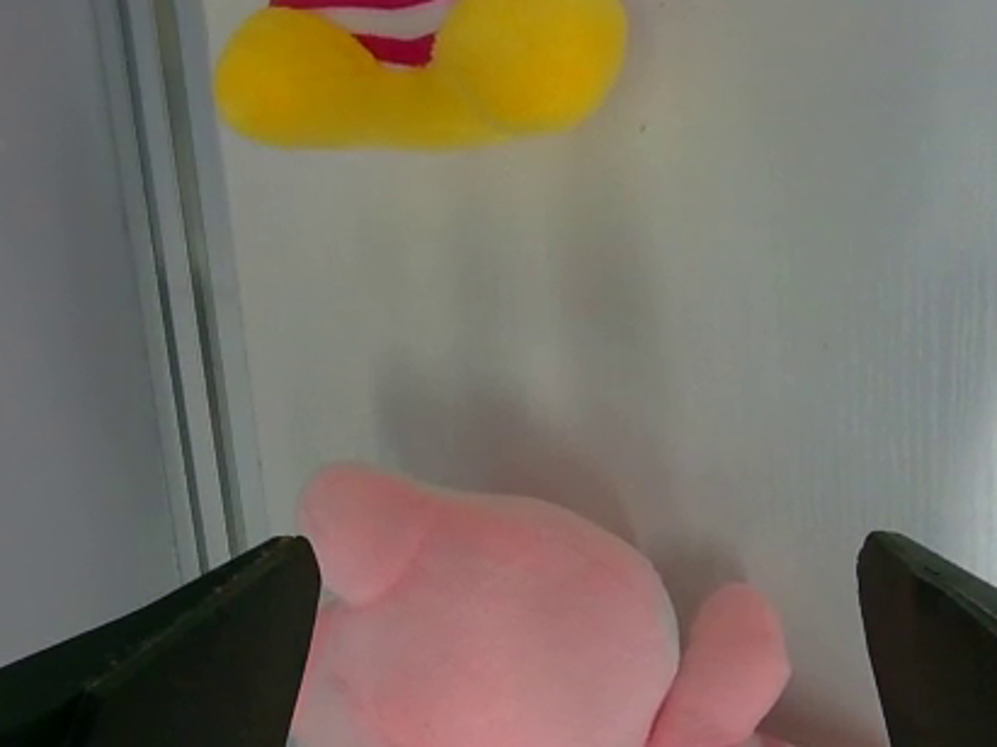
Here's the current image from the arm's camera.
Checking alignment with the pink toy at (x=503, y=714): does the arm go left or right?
It's left for the pink toy at (x=503, y=714).
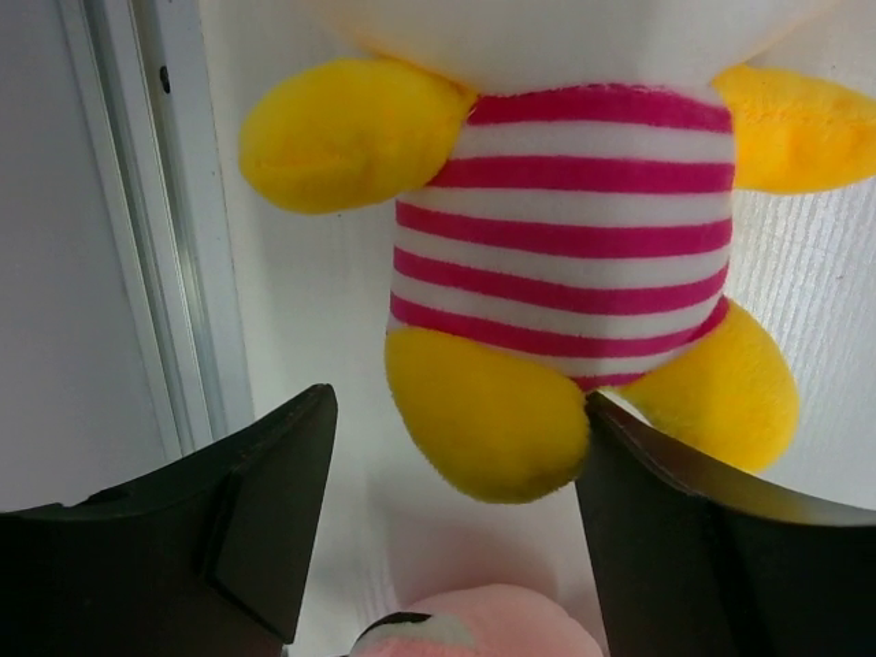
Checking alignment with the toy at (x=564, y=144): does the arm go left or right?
It's right for the toy at (x=564, y=144).
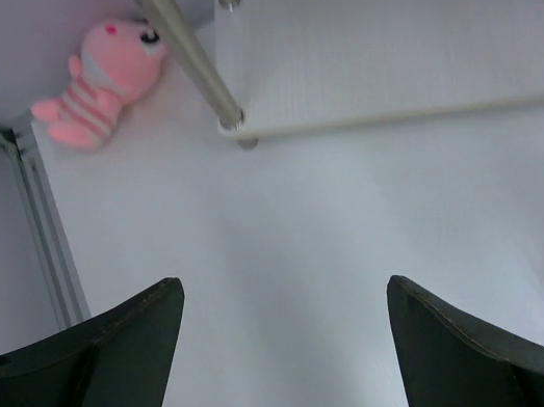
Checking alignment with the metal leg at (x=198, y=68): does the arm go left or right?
It's left for the metal leg at (x=198, y=68).
